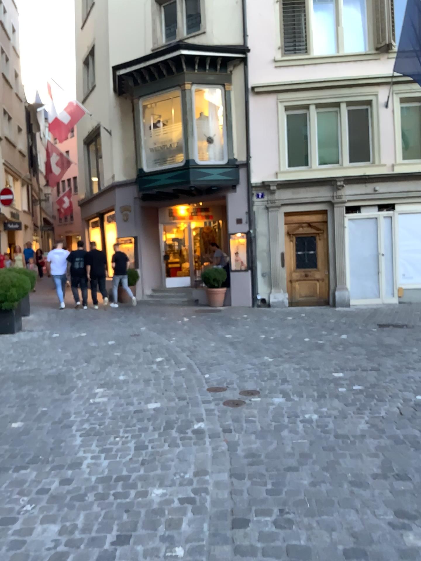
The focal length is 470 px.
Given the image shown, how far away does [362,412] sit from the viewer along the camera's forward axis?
3654mm

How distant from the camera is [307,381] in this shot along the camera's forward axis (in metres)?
4.59

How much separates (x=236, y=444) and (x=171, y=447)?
435 mm

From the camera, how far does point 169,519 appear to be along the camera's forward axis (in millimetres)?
2256

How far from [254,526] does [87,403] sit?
2.32m

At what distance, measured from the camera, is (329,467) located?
2.73 m

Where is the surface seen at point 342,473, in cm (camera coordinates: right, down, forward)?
(74, 112, 264)

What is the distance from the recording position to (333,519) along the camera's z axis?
86.3 inches

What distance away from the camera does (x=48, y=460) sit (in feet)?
9.73

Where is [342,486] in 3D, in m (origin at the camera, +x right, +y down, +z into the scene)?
(0.70, 1.12, 2.49)

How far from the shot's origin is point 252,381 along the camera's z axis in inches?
184

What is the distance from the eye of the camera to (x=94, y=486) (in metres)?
2.60

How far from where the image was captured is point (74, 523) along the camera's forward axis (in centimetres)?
223

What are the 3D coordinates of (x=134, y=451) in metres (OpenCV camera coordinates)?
(-0.49, 1.15, 3.07)
